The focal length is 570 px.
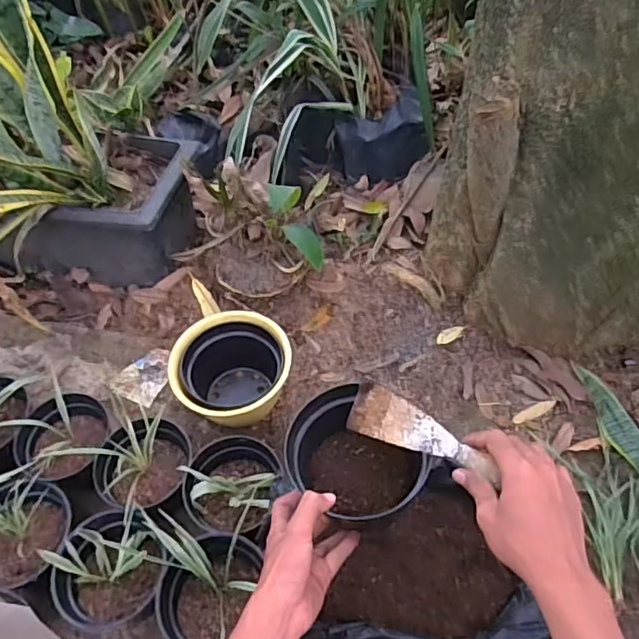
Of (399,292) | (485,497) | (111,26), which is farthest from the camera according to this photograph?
(111,26)

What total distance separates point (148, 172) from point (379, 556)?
79.5 centimetres

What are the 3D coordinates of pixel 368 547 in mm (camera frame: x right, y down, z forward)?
(66, 305, 759)

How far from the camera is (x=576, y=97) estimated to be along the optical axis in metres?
0.634

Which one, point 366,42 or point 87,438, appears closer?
point 87,438

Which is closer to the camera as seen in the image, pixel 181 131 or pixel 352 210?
pixel 352 210

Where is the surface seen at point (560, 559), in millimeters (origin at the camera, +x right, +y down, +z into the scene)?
(181, 180, 427)

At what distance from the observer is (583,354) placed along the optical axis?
3.031 feet

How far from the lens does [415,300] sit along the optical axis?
101.1 centimetres

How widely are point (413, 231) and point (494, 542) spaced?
715 millimetres

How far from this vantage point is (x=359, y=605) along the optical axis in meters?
0.717

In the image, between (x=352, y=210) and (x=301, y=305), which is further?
(x=352, y=210)

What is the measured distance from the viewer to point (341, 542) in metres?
0.593

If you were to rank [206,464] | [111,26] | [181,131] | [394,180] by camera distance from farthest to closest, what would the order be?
[111,26] > [181,131] > [394,180] > [206,464]

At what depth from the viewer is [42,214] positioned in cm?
95.8

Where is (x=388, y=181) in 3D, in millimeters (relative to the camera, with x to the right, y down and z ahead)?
(138, -276, 1132)

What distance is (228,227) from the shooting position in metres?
0.981

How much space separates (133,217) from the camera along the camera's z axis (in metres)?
0.922

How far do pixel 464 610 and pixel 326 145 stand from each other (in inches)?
35.64

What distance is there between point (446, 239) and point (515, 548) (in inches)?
22.94

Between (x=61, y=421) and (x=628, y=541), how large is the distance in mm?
809

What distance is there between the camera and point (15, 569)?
0.725 meters

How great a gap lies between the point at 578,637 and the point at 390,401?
242 mm
